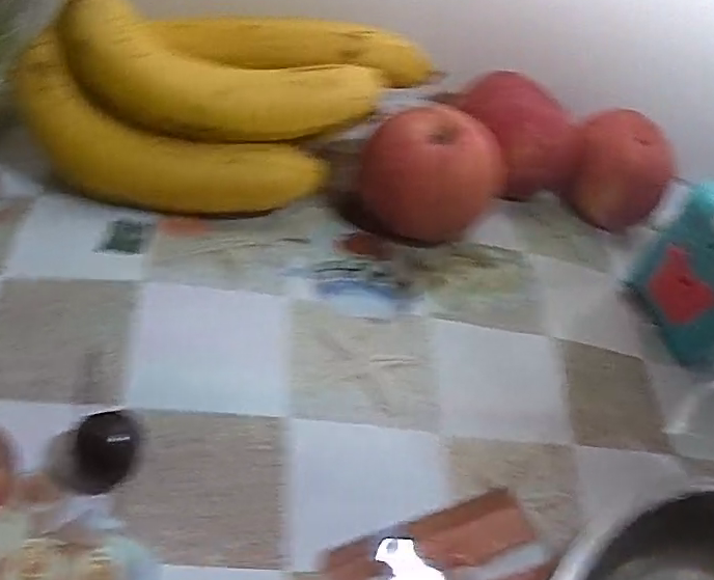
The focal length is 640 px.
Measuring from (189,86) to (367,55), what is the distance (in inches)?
3.99

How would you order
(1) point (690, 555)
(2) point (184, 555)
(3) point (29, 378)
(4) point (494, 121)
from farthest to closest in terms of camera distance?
(4) point (494, 121) > (1) point (690, 555) > (3) point (29, 378) > (2) point (184, 555)

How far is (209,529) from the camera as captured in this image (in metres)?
0.21

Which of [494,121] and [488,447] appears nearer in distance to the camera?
[488,447]

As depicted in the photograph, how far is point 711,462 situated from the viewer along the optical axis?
11.88 inches

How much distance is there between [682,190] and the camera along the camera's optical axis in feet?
1.54

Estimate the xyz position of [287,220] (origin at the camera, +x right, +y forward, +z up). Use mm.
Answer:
(-35, 329, 37)

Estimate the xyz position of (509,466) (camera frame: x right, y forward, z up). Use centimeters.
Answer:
(6.7, 26.5, -7.5)

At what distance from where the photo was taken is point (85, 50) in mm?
278

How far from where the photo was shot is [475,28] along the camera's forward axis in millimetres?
396

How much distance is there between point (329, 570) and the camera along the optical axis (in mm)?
216

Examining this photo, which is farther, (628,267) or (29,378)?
(628,267)

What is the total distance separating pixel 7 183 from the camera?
0.31 m

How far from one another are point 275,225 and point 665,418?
0.751ft

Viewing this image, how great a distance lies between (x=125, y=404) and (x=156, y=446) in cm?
2.3

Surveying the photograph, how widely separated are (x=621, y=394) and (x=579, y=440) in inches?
1.80

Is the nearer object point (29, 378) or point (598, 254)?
point (29, 378)

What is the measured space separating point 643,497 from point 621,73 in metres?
0.32

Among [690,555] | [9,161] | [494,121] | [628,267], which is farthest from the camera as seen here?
[628,267]

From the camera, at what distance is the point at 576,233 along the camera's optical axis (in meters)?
0.39

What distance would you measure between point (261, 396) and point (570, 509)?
0.14 m

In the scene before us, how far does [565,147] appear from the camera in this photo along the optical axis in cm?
36.7

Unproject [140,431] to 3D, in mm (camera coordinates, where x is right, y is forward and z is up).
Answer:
(-84, 232, -52)
